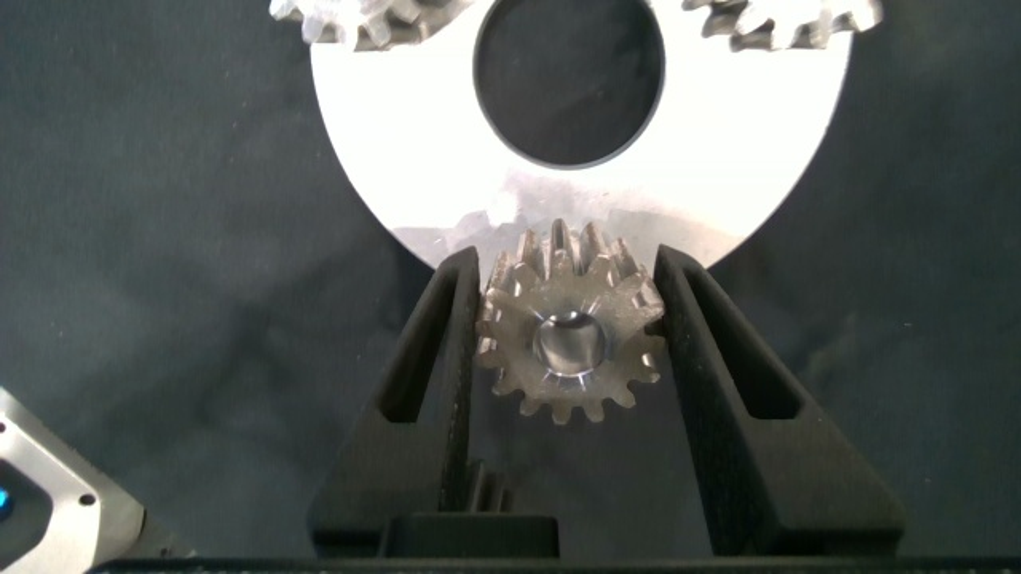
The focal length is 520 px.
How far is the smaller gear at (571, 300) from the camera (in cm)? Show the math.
Physical span ≈ 3.9 cm
Opposite edges: (571, 233), (571, 410)
Span in the image = 410 − 233 = 177 px
Distance = focal length × physical span / span in the image = 520 × 3.9 / 177 = 11.5 cm
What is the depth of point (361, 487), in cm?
6.7
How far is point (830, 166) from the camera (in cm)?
14.3
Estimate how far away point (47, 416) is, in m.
0.215
